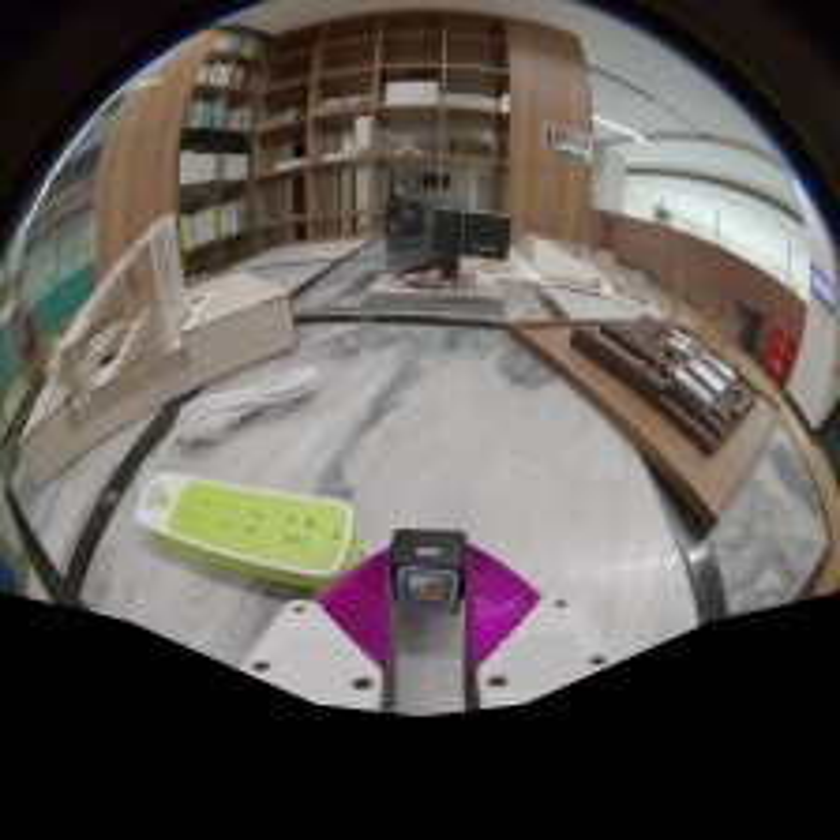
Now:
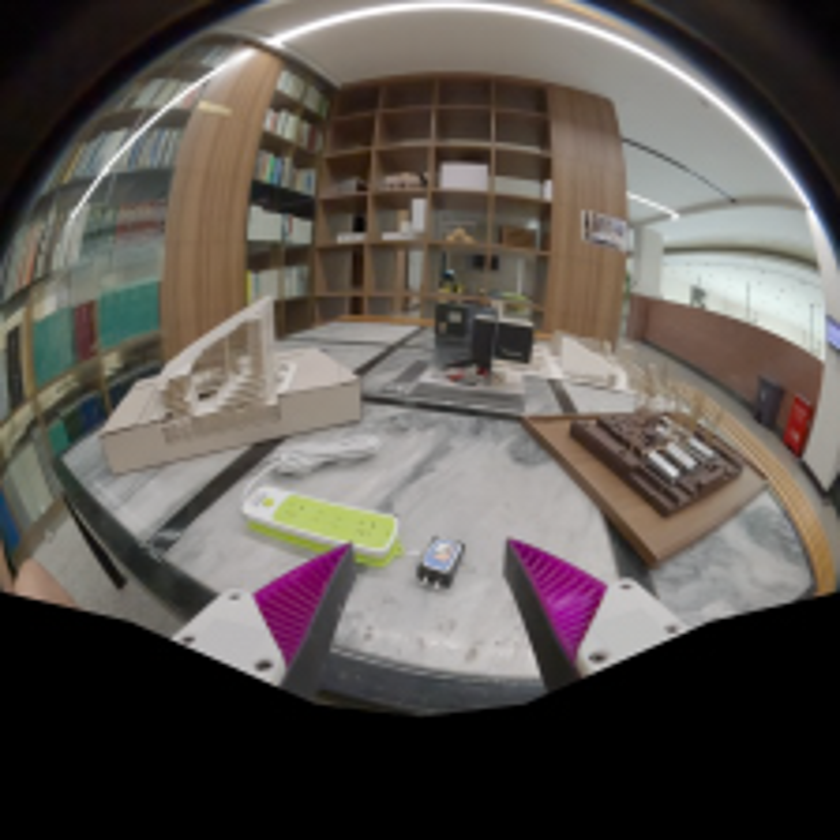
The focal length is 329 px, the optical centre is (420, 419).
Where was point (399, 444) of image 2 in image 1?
[348, 372]
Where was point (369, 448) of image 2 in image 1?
[304, 383]
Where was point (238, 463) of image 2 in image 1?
[144, 437]
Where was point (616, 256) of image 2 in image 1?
[582, 168]
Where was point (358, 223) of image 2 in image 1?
[298, 150]
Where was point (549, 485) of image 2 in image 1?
[564, 415]
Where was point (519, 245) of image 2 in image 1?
[474, 155]
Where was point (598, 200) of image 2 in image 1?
[560, 114]
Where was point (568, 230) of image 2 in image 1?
[527, 140]
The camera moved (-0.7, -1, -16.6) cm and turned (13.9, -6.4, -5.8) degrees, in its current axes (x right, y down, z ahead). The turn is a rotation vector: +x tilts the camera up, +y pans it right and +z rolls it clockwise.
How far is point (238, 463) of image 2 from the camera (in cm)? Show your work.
Match in image 1: (144, 437)
Lens distortion: too large to triangulate
Depth ≈ 49.2 cm
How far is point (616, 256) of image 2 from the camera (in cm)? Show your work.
Match in image 1: (582, 168)
Lens distortion: too large to triangulate
Depth ≈ 223.2 cm
